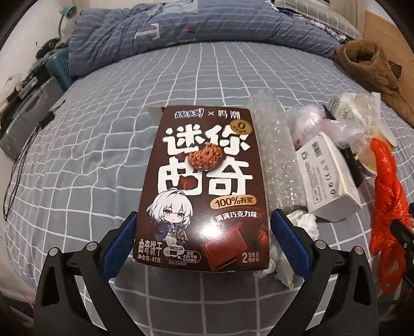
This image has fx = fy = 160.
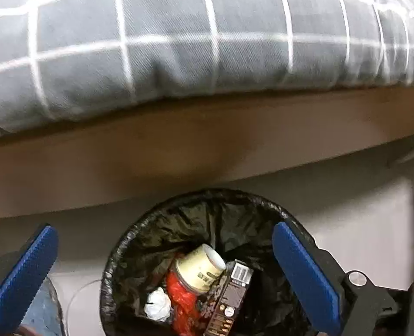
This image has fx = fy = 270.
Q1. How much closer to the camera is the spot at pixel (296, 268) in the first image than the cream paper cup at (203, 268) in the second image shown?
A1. 39.0 centimeters

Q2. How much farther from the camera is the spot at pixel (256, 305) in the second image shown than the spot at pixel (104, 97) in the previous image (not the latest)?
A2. 8.5 centimeters

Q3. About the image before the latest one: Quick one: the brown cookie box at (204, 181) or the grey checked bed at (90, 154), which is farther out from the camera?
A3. The grey checked bed

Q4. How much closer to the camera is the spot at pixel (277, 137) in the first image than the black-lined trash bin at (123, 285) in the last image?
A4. 17.1 centimeters

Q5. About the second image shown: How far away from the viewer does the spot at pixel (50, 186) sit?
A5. 24.1 centimeters

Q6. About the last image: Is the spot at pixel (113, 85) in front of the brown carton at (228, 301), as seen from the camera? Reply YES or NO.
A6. YES

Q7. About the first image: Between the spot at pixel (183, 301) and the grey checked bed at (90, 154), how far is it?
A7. 23.9 centimeters

